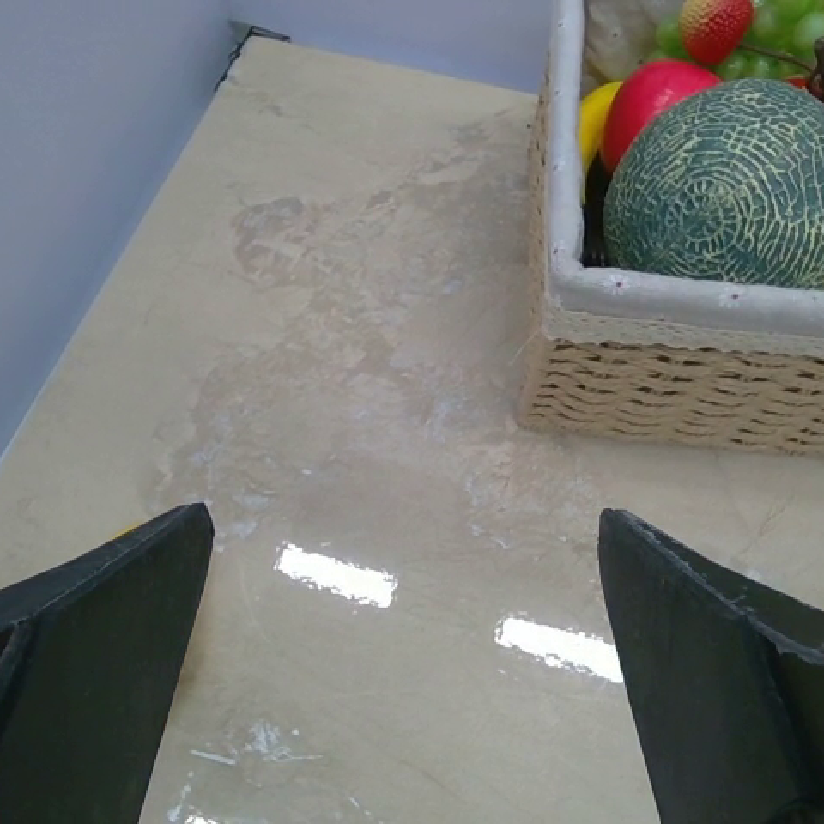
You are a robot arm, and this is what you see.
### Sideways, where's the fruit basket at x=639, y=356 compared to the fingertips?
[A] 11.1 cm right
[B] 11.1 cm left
[A]

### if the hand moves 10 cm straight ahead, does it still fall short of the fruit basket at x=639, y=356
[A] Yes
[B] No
[A]

